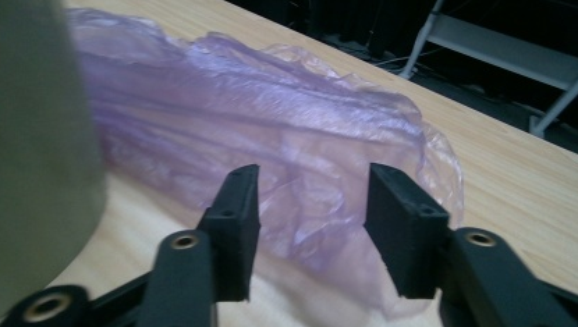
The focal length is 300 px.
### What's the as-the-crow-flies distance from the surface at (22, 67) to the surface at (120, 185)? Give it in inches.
4 inches

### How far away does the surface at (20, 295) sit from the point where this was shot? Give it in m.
0.15 metres

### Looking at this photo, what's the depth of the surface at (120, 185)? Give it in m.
0.21 metres

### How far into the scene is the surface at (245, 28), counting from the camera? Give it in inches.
17 inches

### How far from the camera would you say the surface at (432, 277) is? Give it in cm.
7 centimetres

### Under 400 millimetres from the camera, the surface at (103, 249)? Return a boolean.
True

